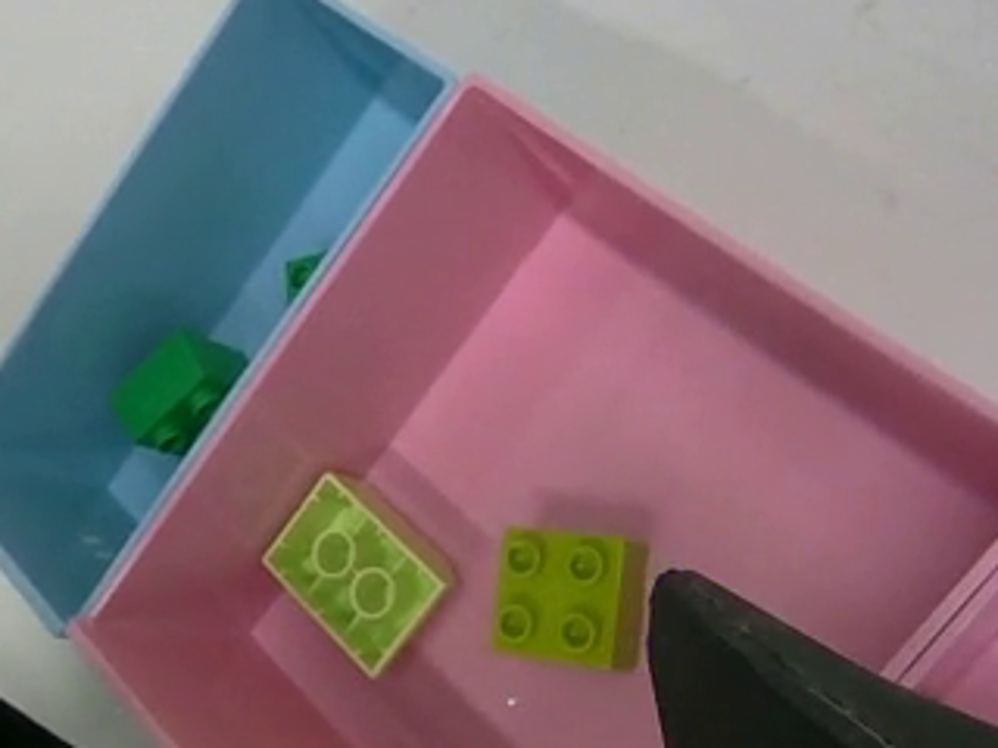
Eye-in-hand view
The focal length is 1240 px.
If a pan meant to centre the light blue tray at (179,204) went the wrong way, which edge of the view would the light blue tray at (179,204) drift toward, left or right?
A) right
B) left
B
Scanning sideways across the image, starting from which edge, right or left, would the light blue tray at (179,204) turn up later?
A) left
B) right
B
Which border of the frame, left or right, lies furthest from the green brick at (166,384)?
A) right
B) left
A
